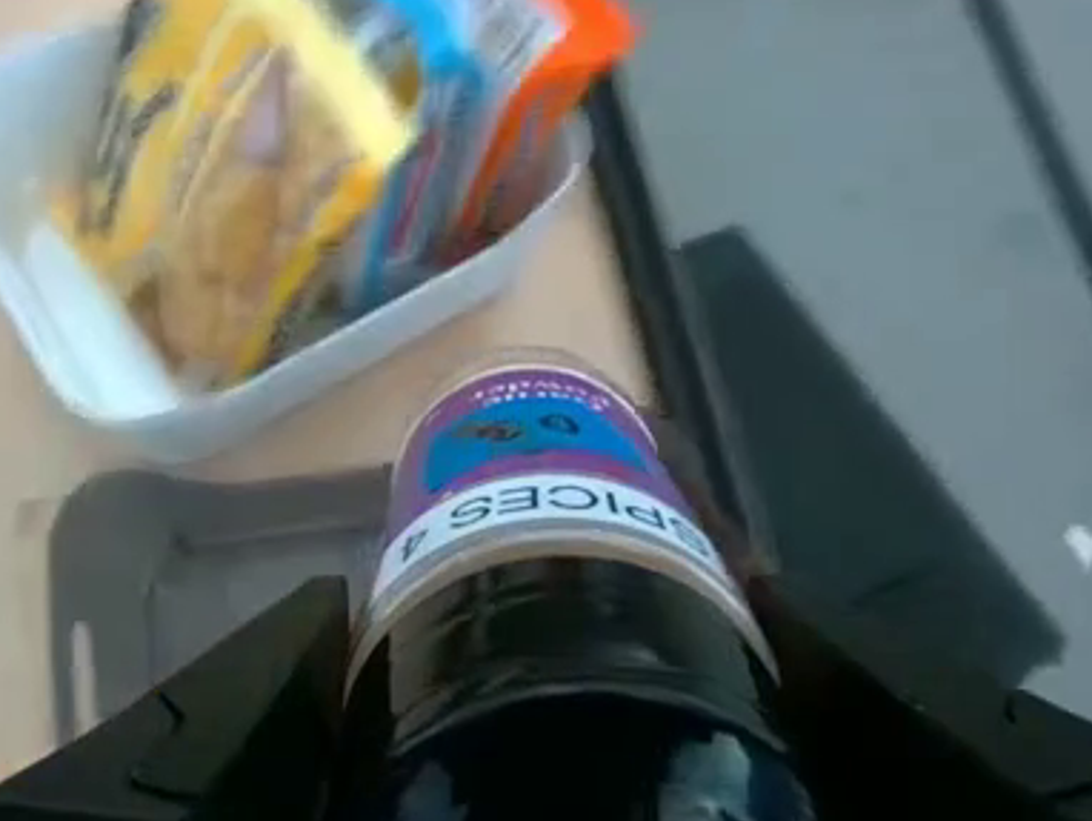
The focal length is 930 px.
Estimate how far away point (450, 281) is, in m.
0.32
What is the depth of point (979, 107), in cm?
149.7
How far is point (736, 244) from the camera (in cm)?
135.8
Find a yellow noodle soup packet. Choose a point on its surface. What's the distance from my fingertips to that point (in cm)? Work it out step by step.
Where the fingertips would meet: pixel (549, 612), depth ≈ 10.9 cm
Yellow noodle soup packet: pixel (252, 130), depth ≈ 28.7 cm
Forward = object depth − fingertip depth = 28.7 − 10.9 = 17.8 cm
Right of the fingertips ≈ -7.5 cm
Down from the fingertips ≈ -12.0 cm
Total distance = √(forward² + right² + down²) = √(17.8² + (-7.5)² + (-12.0)²) = 22.7 cm
